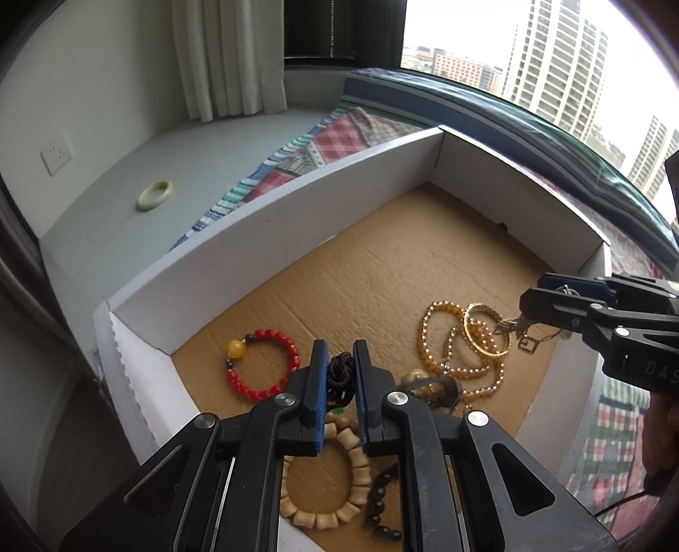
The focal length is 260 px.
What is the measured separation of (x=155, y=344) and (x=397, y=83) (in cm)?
68.6

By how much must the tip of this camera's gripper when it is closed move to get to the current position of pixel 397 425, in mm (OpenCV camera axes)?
(19, 9, -61)

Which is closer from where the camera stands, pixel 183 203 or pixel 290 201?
pixel 290 201

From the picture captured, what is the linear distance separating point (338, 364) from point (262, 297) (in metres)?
0.170

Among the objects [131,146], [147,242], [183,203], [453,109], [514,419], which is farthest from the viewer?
[131,146]

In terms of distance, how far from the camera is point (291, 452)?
6.5 cm

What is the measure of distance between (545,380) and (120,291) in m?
0.405

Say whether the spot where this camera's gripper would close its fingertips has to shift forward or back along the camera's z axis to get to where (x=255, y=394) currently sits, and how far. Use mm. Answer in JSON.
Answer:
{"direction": "forward", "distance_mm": 68}

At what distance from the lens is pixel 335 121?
19.14 inches

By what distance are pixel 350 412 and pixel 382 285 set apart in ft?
0.436

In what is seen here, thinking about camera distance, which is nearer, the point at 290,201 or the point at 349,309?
the point at 290,201

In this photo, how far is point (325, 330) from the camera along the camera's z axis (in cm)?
24.1

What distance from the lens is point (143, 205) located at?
14.29 inches

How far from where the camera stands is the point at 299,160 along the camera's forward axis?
0.407 meters

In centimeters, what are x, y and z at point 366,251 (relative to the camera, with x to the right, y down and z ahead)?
(3.3, -3.4, 29.9)

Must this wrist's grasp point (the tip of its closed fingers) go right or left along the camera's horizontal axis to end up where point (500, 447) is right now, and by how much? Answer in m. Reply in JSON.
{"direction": "right", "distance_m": 0.045}

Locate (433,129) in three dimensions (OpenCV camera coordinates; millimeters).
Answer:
(142, -224, 321)

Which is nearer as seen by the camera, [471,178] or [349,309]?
[349,309]

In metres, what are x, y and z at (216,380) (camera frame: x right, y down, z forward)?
(-0.110, 0.090, 0.208)

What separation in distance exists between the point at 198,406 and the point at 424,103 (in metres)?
0.697

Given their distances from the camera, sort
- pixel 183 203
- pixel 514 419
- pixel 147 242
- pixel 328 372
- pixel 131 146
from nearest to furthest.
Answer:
pixel 328 372, pixel 514 419, pixel 147 242, pixel 183 203, pixel 131 146

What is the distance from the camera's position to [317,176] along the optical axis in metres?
0.225

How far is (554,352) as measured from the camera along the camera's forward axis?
221 mm

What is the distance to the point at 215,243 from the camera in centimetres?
18.7

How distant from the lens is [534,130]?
406mm

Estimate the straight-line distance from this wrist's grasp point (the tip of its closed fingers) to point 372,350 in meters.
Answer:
0.109

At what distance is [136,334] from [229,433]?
0.556ft
